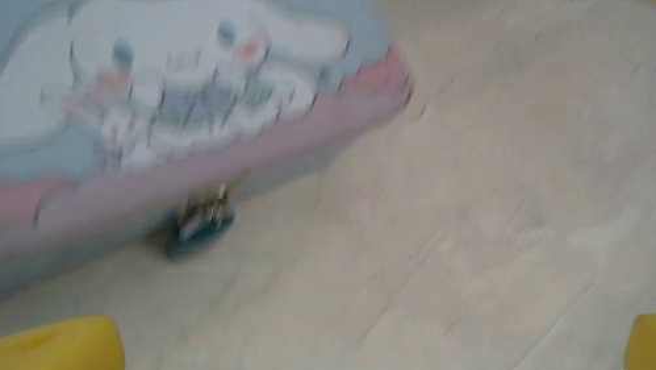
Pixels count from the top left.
1. Gripper should back off from the tin near (155, 67). Down or up in the image?
down
2. Which side should the tin near (155, 67) be moved toward, right or left in this photo, to come in line with the gripper?
right
3. Considering only the image, should the padlock near (203, 220) be slid left or right to align with the gripper?
right
